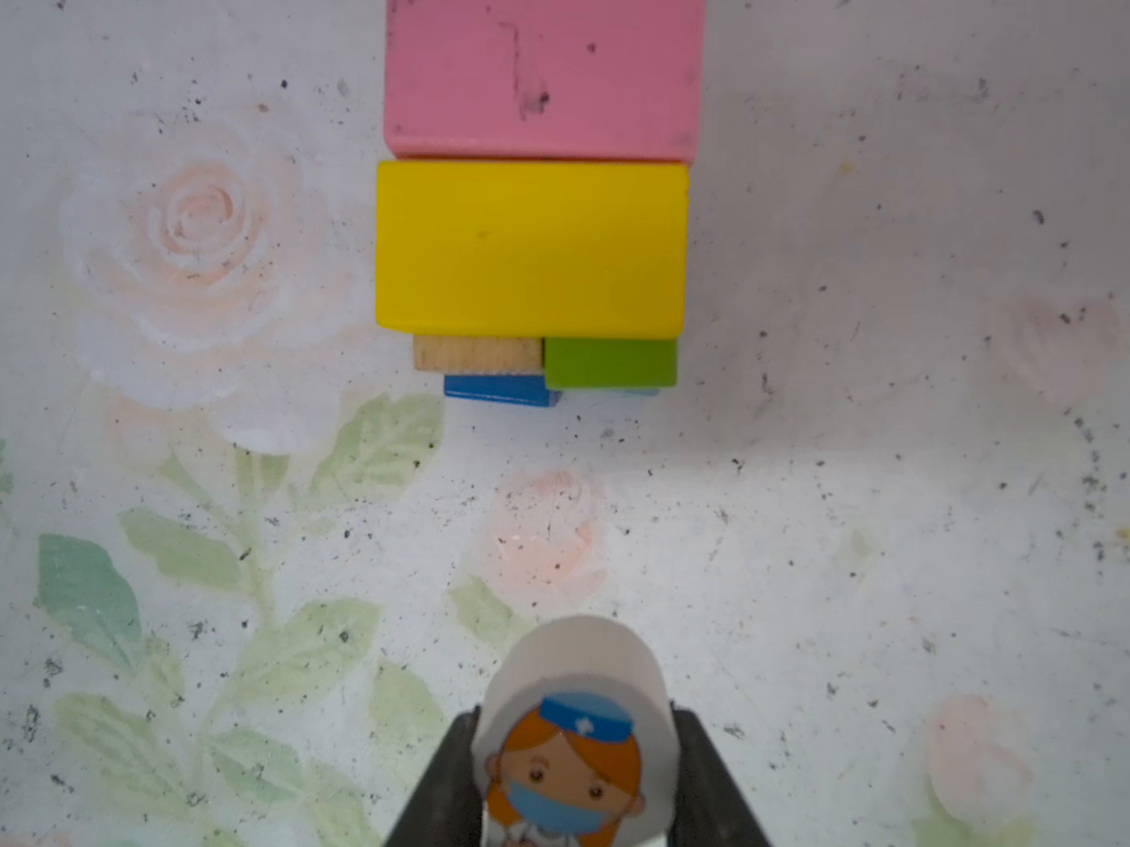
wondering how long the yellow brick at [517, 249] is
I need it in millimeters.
59 millimeters
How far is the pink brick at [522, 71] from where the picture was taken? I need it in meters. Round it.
0.10 meters
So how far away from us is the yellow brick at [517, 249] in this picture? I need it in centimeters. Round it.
10 centimeters
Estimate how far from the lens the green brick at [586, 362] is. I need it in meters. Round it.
0.12 meters
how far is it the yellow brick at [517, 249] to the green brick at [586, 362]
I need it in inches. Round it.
1 inch
